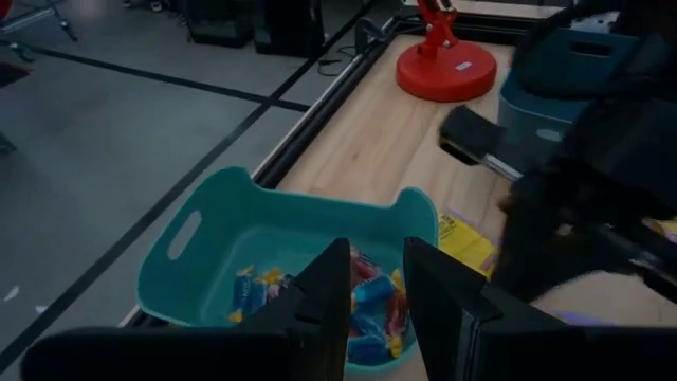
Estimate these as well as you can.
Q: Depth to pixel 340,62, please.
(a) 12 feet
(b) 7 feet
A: (b)
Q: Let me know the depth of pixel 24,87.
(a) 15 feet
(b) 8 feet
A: (b)
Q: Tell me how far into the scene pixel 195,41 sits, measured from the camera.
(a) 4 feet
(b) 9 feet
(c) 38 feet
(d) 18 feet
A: (b)
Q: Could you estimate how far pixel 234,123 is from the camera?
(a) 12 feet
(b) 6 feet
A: (b)
